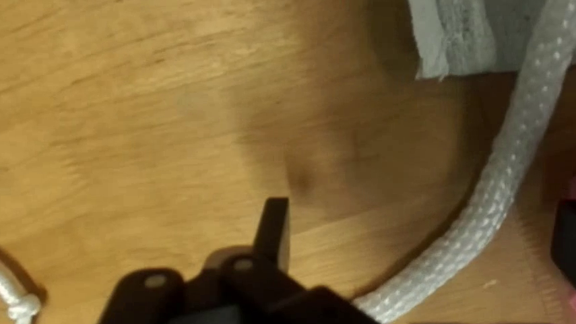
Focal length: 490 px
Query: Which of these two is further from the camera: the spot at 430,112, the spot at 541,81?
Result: spot at 430,112
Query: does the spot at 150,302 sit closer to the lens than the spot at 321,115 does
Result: Yes
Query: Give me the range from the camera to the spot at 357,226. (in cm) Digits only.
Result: 18.4
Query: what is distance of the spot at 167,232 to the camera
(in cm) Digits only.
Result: 19.8
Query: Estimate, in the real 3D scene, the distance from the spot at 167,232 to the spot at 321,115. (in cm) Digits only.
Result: 7.7
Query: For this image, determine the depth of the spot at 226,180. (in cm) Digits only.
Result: 18.6
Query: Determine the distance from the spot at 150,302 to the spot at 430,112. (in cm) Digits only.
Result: 10.7
